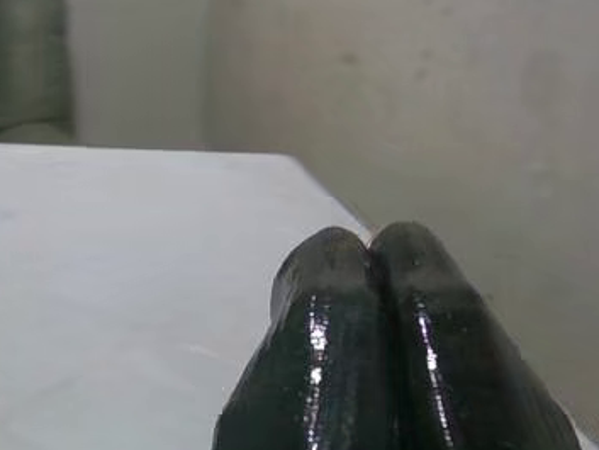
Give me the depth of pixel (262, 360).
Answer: About 7.0 cm
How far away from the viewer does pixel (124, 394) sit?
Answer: About 37.8 cm
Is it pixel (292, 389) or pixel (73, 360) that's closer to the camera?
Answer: Pixel (292, 389)
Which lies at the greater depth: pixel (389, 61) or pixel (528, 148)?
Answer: Pixel (389, 61)
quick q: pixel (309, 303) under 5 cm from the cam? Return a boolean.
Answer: False
